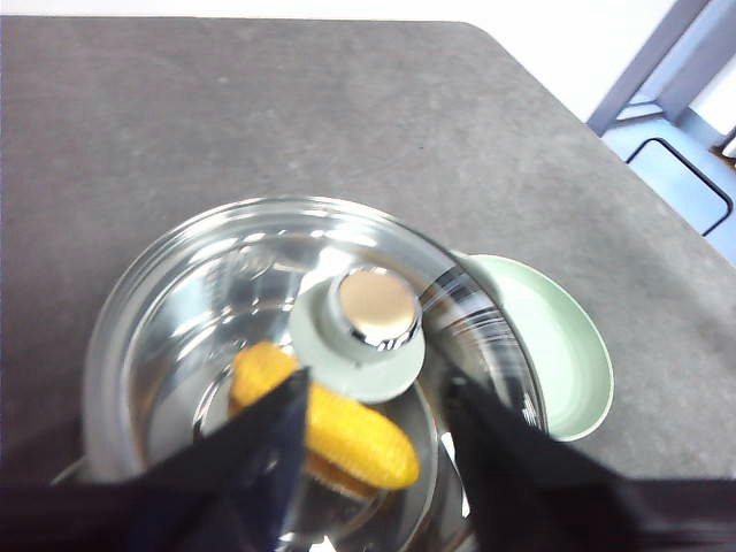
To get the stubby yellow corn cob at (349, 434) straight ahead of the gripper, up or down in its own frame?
Down
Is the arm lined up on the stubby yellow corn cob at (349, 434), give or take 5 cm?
No
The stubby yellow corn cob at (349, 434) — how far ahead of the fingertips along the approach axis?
About 7.4 cm
